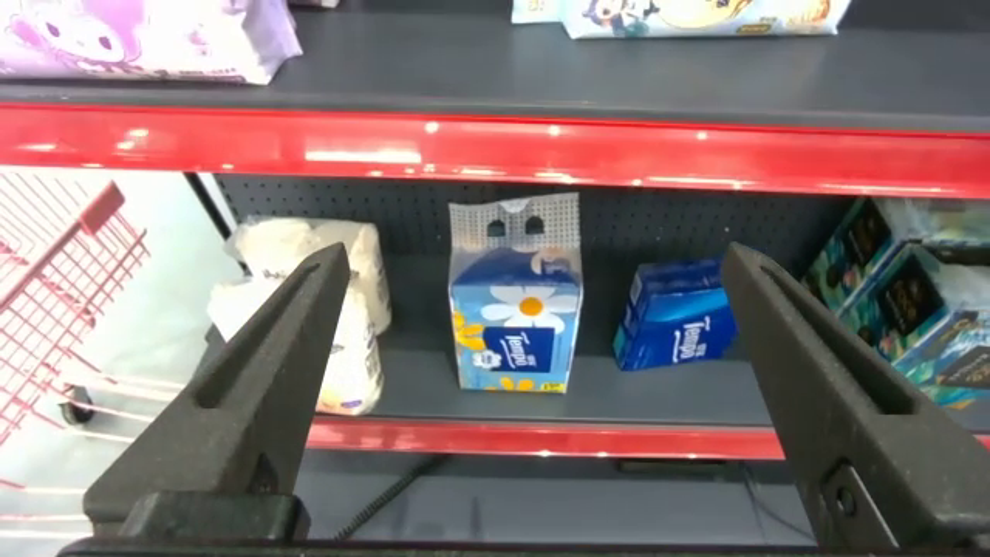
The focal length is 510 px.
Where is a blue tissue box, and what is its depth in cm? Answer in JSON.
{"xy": [515, 316], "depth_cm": 53.1}
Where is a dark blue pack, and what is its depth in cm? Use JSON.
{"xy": [679, 316], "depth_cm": 58.3}
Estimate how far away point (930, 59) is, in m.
0.366
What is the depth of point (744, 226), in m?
0.758
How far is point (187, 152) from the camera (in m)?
0.326
